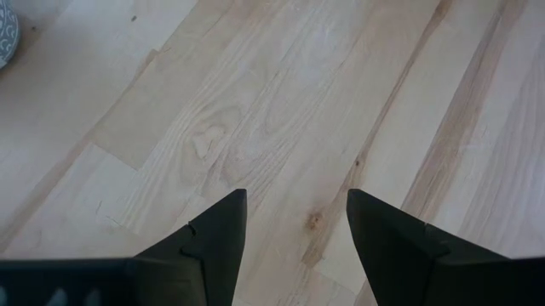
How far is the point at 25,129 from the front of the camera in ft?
0.694

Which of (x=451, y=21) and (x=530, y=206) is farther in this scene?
(x=451, y=21)

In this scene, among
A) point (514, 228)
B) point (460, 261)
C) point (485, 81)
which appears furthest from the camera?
point (485, 81)

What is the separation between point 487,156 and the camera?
0.213 meters

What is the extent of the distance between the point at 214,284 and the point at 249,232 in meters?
0.133

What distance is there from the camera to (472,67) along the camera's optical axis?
229mm

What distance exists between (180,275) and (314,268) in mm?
162

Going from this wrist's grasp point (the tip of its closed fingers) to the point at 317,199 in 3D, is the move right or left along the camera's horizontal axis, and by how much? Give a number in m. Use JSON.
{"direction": "right", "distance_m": 0.021}

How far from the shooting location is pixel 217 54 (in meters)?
0.229

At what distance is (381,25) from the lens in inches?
9.34

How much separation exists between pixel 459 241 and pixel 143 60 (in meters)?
0.244

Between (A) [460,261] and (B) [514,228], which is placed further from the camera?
(B) [514,228]

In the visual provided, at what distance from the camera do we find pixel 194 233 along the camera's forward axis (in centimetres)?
6.9

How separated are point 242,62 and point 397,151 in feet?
0.471

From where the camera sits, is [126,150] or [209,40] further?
[209,40]

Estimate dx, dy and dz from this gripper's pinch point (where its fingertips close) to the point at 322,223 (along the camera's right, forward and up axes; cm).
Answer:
(2.4, 9.1, -3.0)

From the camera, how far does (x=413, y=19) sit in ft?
0.784

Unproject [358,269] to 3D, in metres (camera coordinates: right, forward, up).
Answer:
(0.059, 0.193, -0.081)

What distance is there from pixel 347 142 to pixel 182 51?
154 mm

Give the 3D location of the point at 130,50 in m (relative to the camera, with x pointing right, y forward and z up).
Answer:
(-0.120, 0.229, 0.088)

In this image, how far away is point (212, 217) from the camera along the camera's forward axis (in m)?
0.079

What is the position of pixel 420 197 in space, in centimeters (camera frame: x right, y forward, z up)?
(10.9, 20.5, -3.1)

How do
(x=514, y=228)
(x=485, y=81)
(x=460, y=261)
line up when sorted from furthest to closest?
(x=485, y=81), (x=514, y=228), (x=460, y=261)

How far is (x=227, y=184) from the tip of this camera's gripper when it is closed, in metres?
0.107

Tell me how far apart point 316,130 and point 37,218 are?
0.709 ft

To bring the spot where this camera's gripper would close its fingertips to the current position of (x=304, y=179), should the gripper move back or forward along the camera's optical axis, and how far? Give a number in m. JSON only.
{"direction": "forward", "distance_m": 0.098}

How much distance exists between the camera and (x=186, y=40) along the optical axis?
23.2cm
